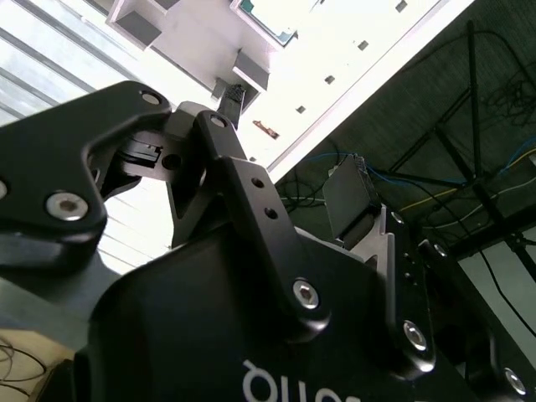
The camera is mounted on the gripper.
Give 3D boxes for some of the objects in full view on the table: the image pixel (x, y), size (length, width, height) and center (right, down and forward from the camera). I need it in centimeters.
- gray block: [135, 24]; [2.7, 0.6, 3.8]; [-10.2, -14.3, 26.7] cm
- gray block: [253, 74]; [3.2, 0.7, 4.7]; [-1.3, -11.3, 28.2] cm

